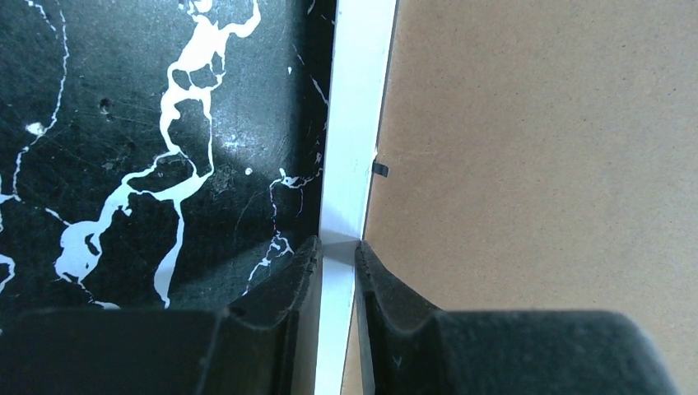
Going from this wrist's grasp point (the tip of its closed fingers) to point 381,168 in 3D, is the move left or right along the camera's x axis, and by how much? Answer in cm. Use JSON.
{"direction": "right", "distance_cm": 1.9}

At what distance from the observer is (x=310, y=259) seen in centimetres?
11.4

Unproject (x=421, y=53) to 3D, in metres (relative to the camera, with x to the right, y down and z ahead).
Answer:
(0.030, -0.056, 0.134)

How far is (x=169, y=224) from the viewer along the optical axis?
0.12m

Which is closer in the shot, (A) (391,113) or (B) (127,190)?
(B) (127,190)

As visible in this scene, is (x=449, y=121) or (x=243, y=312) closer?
(x=243, y=312)

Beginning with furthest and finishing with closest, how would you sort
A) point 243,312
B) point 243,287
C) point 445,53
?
1. point 243,287
2. point 445,53
3. point 243,312

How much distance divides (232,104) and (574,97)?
12.6cm

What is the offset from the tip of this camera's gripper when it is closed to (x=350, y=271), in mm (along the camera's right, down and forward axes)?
(6, 12, 1)

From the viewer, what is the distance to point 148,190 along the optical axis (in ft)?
0.37

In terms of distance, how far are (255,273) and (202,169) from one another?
0.06 metres

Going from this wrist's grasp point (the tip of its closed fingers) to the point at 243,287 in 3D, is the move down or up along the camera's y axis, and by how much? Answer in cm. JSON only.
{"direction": "down", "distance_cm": 2.0}

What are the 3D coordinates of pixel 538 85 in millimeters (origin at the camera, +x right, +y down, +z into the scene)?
(75, -44, 135)

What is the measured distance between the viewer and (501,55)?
5.22 inches

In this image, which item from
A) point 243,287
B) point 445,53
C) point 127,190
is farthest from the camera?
point 243,287

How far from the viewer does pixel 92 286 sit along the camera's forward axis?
0.11 metres

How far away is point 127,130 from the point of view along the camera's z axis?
0.10 m

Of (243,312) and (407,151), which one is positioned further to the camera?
(407,151)

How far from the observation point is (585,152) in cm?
14.1

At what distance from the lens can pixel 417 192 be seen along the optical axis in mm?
158

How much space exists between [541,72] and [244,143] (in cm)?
11.3

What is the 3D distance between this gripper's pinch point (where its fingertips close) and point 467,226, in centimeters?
6.1

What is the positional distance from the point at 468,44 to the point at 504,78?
0.063 feet

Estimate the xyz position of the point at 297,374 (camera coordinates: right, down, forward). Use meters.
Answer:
(-0.008, 0.032, 0.065)

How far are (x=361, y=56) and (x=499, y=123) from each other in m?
0.07

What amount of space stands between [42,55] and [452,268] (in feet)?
0.55

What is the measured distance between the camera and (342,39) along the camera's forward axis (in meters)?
0.11
